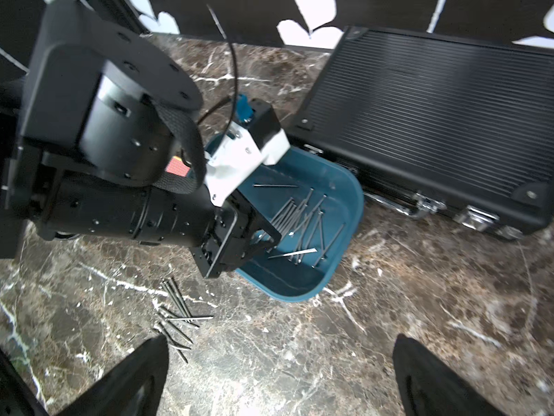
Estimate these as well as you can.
Query: Camera distance of the surface at x=99, y=97?
Result: 4.1 inches
Query: Camera distance of the surface at x=22, y=291?
Result: 17.4 inches
Query: Can you tell how far the surface at x=533, y=216 is from the camera?
Result: 8.6 inches
Query: Is the surface at x=289, y=22 further away from the camera than the surface at x=171, y=241?
Result: Yes
Query: Let me check the distance from the surface at x=489, y=266 to the surface at x=99, y=97.
Result: 14.8 inches
Query: How far away from the viewer does the surface at x=123, y=52 sit?
Result: 4.5 inches
